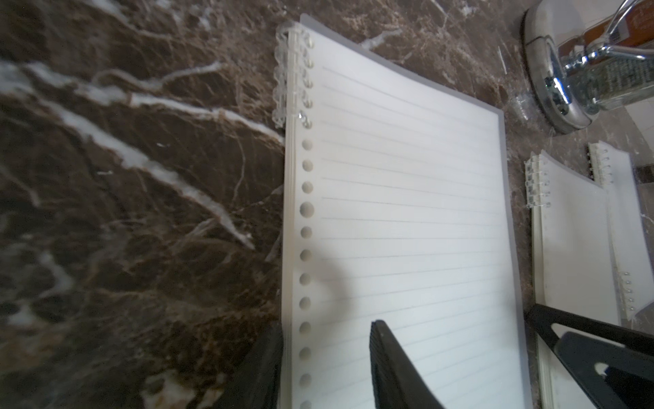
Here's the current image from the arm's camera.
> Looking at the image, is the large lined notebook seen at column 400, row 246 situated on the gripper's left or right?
Right
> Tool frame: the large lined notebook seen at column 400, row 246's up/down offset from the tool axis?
Up: 0.9 centimetres
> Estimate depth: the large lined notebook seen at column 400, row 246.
13.0 centimetres
